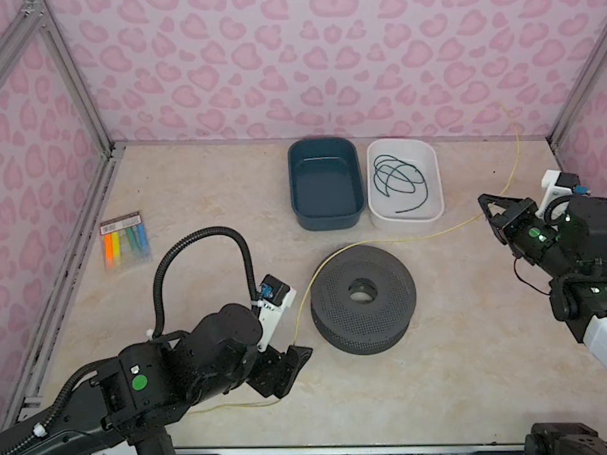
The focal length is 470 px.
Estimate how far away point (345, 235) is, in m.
1.060
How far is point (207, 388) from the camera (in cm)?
54.0
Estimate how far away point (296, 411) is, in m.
0.821
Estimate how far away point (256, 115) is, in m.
1.202
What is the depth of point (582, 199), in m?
0.628
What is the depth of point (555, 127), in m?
1.229
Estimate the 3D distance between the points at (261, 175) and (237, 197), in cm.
8.9
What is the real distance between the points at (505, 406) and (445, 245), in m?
0.332
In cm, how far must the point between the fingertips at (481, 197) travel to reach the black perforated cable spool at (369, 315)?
29.1
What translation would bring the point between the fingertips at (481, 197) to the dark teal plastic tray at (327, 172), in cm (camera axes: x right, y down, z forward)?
-24.5, -4.9, 37.1
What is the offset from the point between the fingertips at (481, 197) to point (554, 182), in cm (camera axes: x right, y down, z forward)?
8.6, -2.5, -7.2
